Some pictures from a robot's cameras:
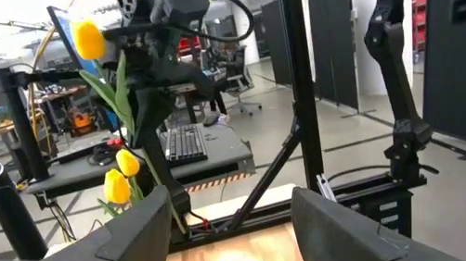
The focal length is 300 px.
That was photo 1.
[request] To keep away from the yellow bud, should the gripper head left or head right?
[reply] right
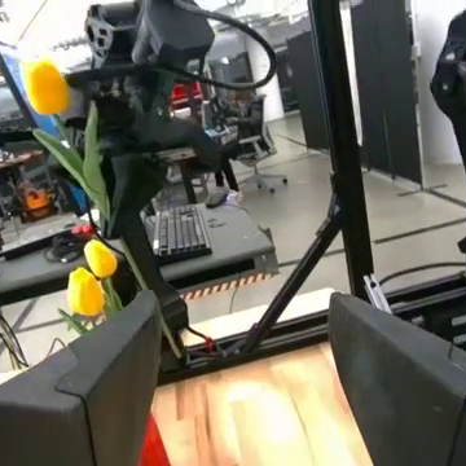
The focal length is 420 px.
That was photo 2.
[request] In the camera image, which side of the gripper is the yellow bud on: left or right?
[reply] left
